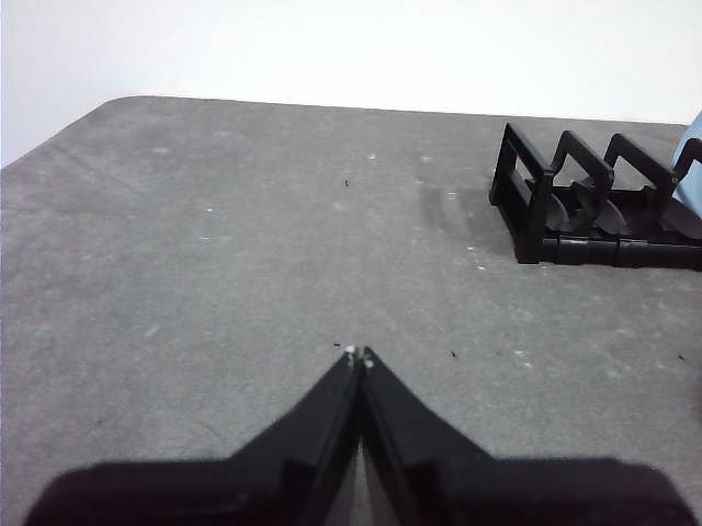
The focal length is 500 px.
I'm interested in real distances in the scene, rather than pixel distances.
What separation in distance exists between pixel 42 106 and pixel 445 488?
0.85 metres

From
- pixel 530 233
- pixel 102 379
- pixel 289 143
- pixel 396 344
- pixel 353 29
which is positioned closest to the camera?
pixel 102 379

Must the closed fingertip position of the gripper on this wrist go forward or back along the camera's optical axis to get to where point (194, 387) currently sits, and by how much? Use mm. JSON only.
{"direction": "forward", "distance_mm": 142}

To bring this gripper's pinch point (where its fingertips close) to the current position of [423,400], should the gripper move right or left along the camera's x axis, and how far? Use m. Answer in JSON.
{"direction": "right", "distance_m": 0.036}

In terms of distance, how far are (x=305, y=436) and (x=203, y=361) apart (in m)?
0.22

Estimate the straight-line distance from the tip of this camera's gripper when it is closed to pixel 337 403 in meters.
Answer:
0.04

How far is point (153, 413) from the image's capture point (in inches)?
10.17

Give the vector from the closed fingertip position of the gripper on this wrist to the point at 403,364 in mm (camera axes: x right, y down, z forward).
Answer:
(26, 34, 165)

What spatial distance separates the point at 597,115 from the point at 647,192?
0.34 m

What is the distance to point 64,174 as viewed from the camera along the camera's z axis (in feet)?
1.60

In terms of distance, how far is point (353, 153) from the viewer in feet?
1.90

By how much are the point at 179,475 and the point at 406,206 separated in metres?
0.43

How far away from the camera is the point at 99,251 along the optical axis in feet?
1.24

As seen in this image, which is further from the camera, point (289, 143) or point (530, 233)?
point (289, 143)

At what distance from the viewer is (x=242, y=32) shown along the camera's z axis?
67.7 centimetres

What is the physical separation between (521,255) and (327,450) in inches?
13.68

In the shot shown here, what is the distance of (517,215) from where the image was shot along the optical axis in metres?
0.43

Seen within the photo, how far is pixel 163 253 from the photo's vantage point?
15.00 inches

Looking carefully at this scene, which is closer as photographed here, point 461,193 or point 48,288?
point 48,288

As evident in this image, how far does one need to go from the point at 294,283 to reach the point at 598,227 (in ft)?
0.82

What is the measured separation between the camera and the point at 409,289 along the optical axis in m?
0.36

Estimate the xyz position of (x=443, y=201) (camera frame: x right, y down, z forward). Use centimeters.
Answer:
(8.3, -6.2, 48.8)

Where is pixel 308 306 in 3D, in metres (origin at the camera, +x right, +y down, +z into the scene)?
(-0.034, 0.029, 0.339)

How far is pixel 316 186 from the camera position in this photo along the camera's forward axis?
1.631ft

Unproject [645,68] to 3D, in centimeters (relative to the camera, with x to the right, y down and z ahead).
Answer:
(41.2, -28.1, 71.9)

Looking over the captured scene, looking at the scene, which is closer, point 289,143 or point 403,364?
point 403,364

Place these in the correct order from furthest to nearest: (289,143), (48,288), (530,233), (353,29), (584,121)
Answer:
(584,121) → (353,29) → (289,143) → (530,233) → (48,288)
